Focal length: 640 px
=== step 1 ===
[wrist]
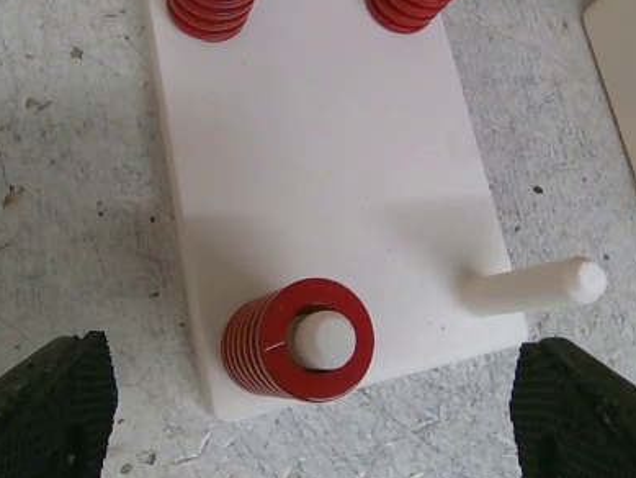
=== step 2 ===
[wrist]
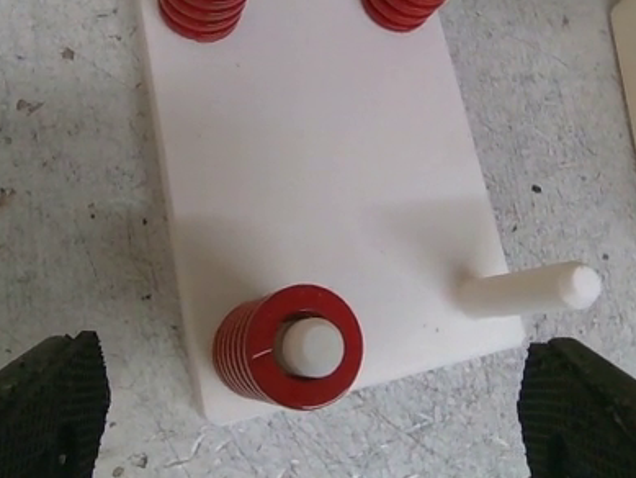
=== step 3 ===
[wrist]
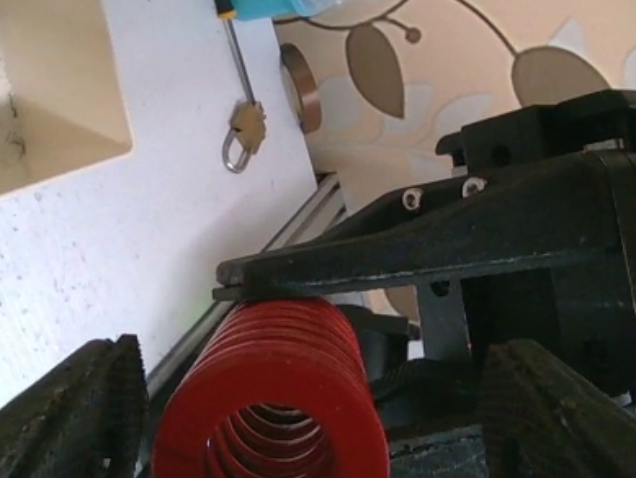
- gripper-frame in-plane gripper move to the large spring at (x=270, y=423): 0.01 meters left; 0.01 meters down
